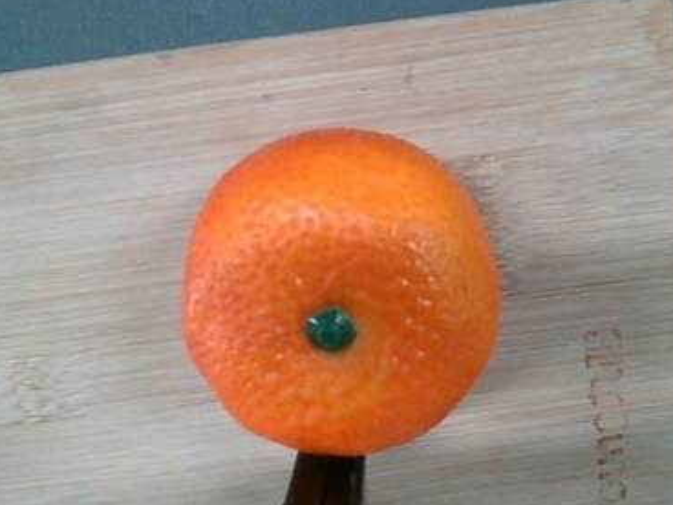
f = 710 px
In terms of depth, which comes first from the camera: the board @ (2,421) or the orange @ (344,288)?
The orange, by the look of it.

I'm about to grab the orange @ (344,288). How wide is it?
Approximately 0.061 m.

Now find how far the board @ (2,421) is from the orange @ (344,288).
I'd say 0.124 m.

